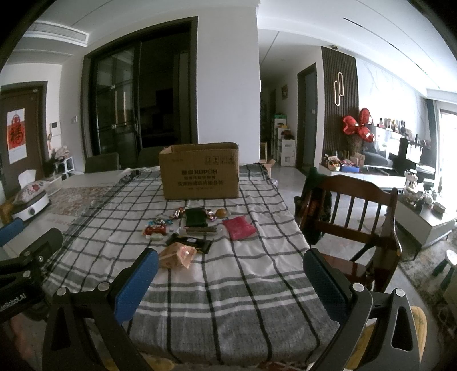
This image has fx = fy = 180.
**Question:** A snug case is made for the red packet seen at column 238, row 228 and another for the cardboard box seen at column 194, row 171. Which case should the gripper reach for to store the red packet seen at column 238, row 228, the smaller box or the bigger box?
**Answer:** the smaller box

**Question:** Suppose the right arm holds the cardboard box seen at column 194, row 171 and the left arm holds the red packet seen at column 238, row 228, each across its width. Which arm has its fingers farther apart, left arm or right arm?
**Answer:** right arm

